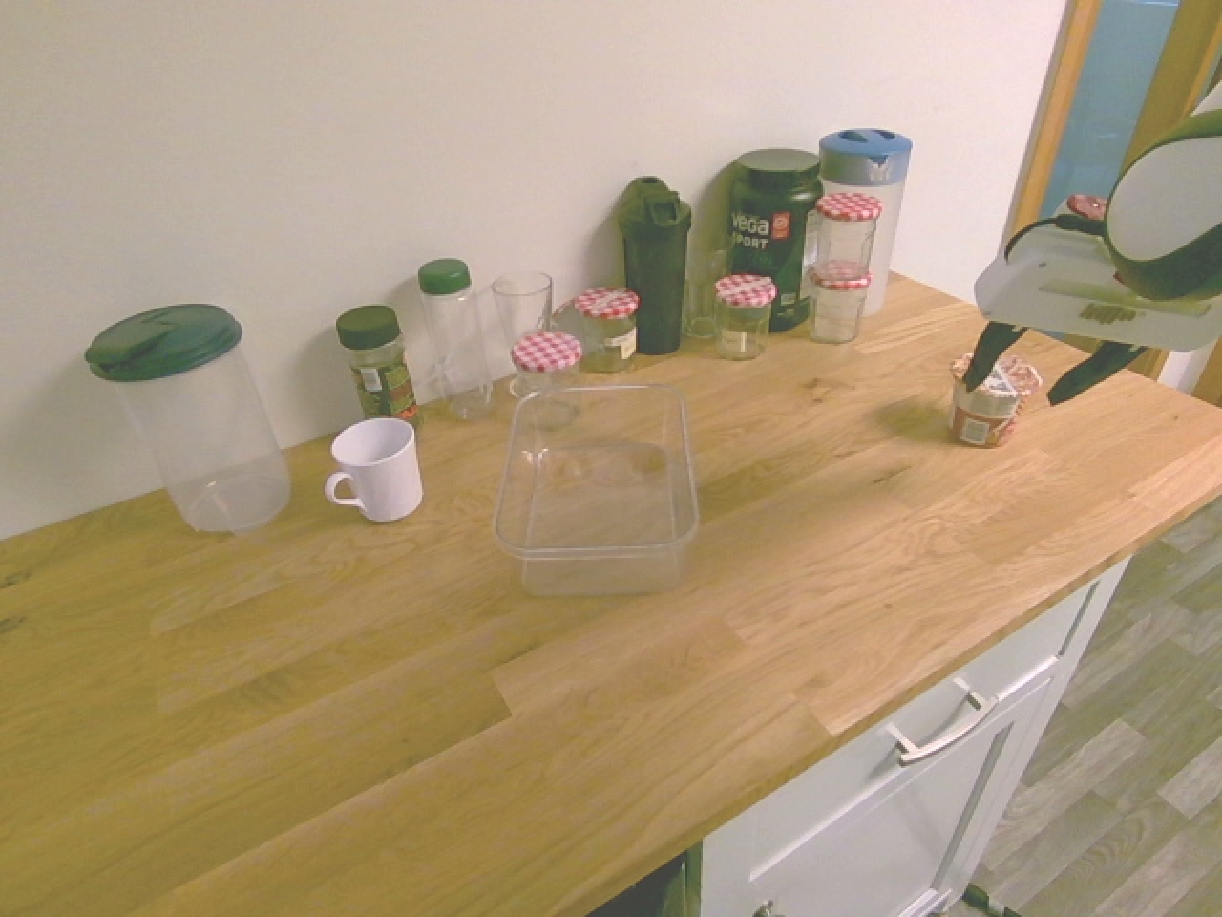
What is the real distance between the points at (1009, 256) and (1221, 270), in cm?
19.3
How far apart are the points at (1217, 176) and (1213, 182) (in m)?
0.003
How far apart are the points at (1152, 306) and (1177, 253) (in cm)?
4.3
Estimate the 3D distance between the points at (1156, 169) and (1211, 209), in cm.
4.5
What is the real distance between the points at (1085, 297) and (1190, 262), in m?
0.196
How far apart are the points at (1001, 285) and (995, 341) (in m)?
0.076
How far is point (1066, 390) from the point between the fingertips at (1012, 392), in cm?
4.4
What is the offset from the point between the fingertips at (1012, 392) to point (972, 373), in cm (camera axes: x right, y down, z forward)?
-4.8, -1.6, -1.9
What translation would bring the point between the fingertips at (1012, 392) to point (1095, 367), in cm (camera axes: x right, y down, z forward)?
4.6, -1.8, -4.9
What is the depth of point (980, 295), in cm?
60.5
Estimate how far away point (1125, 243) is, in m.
0.432
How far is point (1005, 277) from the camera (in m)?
0.579
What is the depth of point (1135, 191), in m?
0.427
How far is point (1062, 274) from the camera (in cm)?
56.9
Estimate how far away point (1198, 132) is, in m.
0.408
